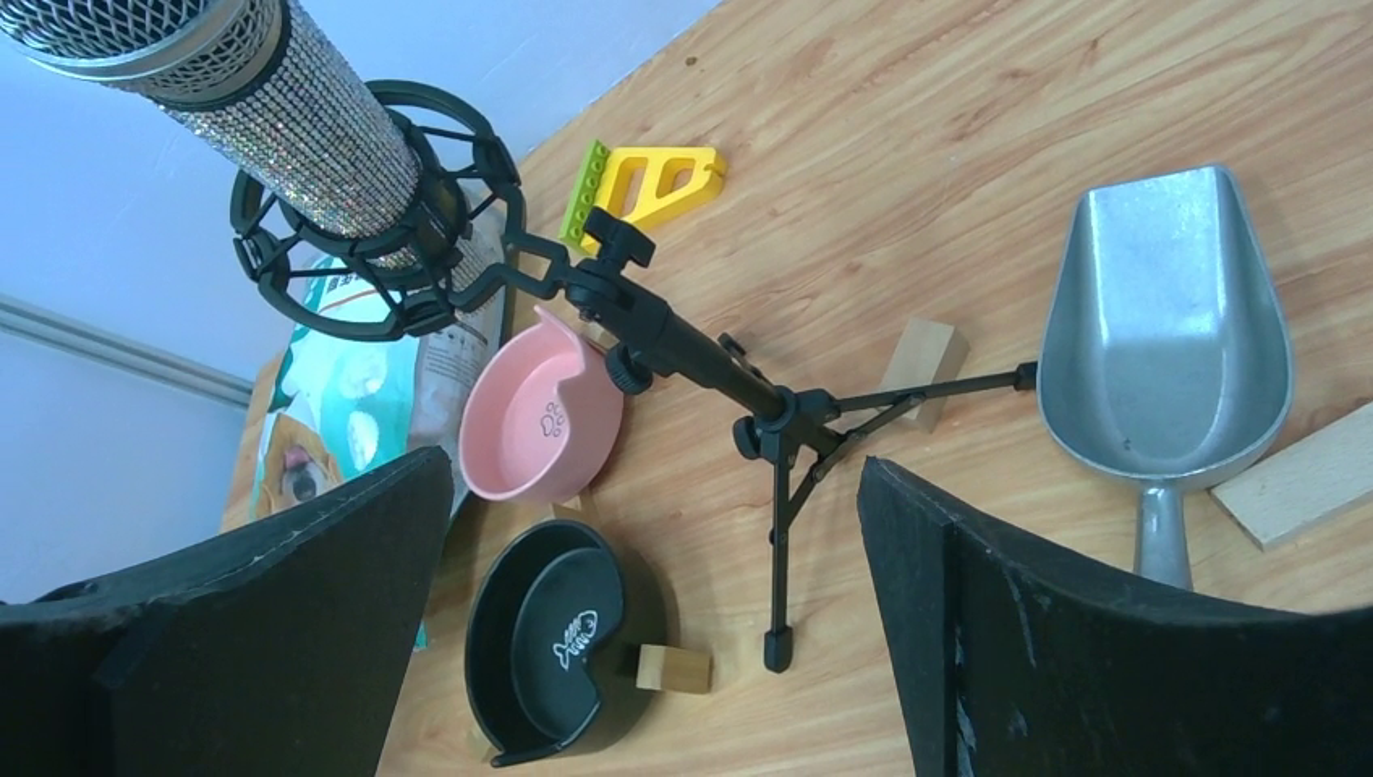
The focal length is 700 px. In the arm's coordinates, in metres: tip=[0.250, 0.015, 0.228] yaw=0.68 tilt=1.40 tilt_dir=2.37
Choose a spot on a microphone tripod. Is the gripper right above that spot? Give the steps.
Microphone tripod: at (664, 348)
Spot straight below the gripper: (966, 613)
Error right in the picture ≈ -0.051 m
Error up in the picture ≈ 0.080 m
Picture right, in the arm's axes = (cos(yaw), sin(yaw)) = (cos(0.68), sin(0.68)) = (0.778, 0.629)
Picture up, in the arm's axes = (-sin(yaw), cos(yaw)) = (-0.629, 0.778)
Move = error right × picture right + error up × picture up = -0.051 × (0.778, 0.629) + 0.080 × (-0.629, 0.778) = (-0.090, 0.030) m
Target = tip + move = (0.250, 0.015) + (-0.090, 0.030) = (0.160, 0.045) m
Length of the move = √((-0.090)² + 0.030²) = 0.095 m
Lined up (within 0.02 m)? 0.095 ≥ 0.02, so no
